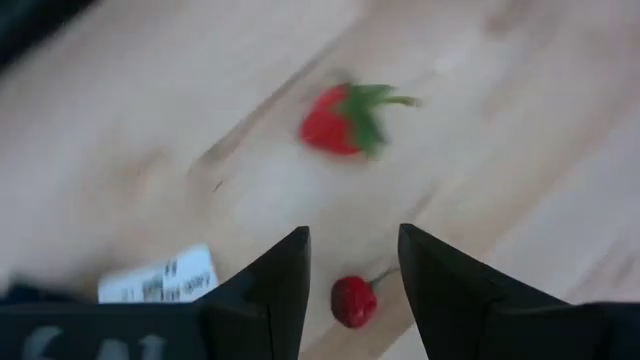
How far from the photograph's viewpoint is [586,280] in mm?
159

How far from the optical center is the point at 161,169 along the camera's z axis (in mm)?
157

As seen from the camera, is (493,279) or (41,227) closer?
(493,279)

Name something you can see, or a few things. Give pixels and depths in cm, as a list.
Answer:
- small red cherry [352,299]: 14.1 cm
- green cap [364,120]: 13.1 cm

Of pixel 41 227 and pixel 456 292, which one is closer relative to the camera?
pixel 456 292

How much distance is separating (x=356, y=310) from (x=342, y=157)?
0.071 metres

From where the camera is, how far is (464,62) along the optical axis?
0.544ft

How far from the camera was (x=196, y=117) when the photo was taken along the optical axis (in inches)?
6.30

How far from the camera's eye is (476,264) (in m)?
0.075

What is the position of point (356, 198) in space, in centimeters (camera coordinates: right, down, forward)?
(1.6, 0.7, 15.9)

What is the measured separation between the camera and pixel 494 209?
16.0 cm

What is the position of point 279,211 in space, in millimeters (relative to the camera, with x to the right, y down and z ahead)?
(-21, 14, 157)

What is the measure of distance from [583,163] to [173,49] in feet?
0.709

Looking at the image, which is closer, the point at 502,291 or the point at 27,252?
the point at 502,291

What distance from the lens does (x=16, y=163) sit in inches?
6.12

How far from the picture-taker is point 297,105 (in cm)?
16.2

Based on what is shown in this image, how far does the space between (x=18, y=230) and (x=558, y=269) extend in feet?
0.863

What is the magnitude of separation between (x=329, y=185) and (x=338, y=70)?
59 mm
